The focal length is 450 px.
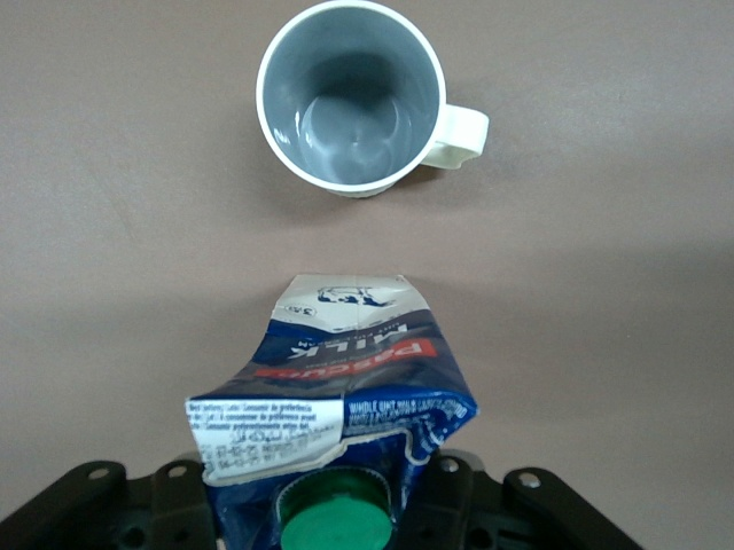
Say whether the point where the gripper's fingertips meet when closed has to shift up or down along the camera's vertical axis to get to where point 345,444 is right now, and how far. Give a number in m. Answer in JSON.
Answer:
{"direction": "up", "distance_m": 0.022}

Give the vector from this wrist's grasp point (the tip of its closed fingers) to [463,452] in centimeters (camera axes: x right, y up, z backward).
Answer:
(7.5, -5.7, -14.1)

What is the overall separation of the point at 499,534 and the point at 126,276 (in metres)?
0.275

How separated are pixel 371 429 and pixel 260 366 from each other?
0.145 feet

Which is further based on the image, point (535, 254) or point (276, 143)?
point (535, 254)

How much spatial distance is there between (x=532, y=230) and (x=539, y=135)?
60 millimetres

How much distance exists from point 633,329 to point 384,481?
0.253 metres

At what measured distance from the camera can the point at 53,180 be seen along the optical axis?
0.933ft

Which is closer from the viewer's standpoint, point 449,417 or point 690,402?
point 449,417

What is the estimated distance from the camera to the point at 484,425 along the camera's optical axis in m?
0.304

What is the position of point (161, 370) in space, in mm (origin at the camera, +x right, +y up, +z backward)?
(-142, -62, -299)

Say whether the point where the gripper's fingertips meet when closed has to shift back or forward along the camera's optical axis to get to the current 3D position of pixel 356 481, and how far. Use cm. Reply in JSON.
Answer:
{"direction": "back", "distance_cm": 5.5}

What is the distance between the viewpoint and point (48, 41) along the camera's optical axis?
274 mm

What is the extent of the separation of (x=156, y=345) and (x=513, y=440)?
0.252m

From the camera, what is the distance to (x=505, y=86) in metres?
0.278

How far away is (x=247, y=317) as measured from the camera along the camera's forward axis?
295mm

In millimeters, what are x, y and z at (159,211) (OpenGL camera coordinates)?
(-137, 45, -287)

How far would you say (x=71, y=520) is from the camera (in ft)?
0.312

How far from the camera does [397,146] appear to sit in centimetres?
27.1

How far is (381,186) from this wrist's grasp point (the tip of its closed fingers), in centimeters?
11.0

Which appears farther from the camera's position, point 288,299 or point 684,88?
point 684,88

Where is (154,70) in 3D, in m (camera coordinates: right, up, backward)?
(-0.136, 0.132, -0.276)

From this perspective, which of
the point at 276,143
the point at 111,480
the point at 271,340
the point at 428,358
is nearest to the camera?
the point at 111,480

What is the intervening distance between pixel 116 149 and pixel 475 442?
307mm

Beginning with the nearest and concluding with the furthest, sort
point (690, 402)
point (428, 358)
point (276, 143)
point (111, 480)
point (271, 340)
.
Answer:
point (111, 480)
point (428, 358)
point (271, 340)
point (276, 143)
point (690, 402)

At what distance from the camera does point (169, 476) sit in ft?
0.364

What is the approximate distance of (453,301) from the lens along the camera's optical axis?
295mm
